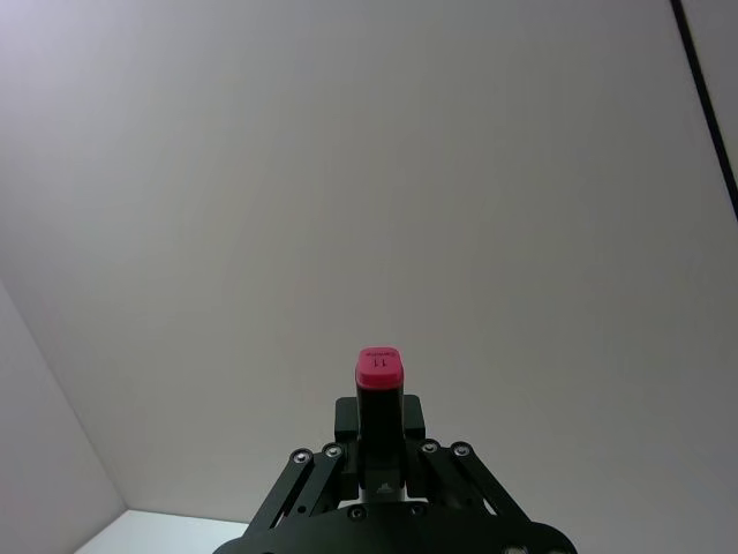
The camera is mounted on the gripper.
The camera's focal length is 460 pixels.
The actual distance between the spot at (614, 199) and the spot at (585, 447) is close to 18 cm.
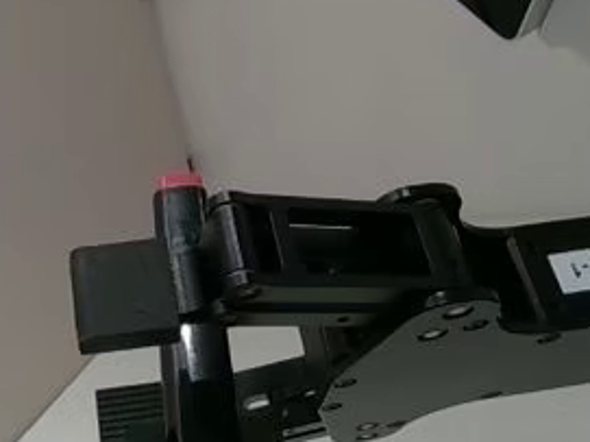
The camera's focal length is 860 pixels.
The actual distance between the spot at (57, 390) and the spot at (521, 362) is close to 46 cm.
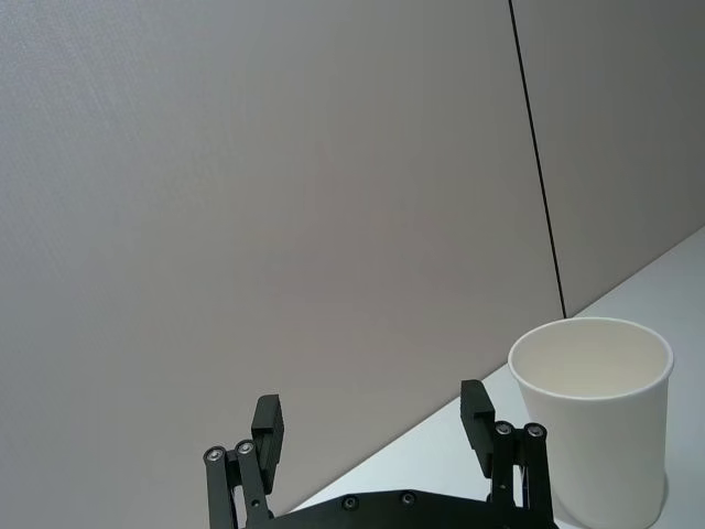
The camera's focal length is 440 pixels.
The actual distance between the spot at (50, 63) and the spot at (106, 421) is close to 22 cm.
